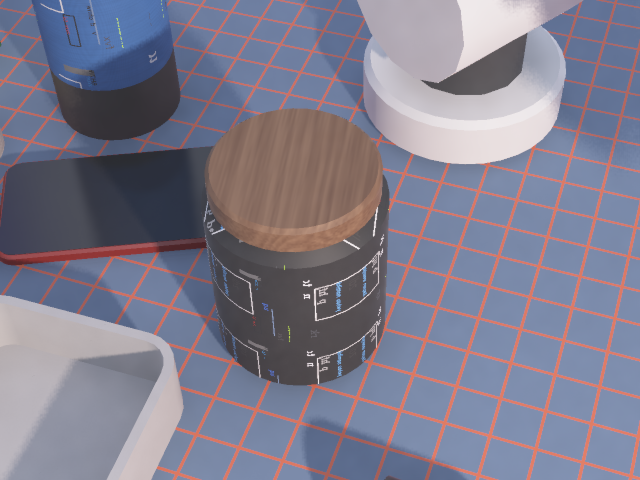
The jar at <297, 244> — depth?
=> ~47.2 cm
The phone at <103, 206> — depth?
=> ~62.8 cm
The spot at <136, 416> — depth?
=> ~54.1 cm
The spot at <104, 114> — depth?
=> ~65.9 cm
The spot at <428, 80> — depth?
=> ~61.8 cm
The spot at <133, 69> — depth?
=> ~64.0 cm
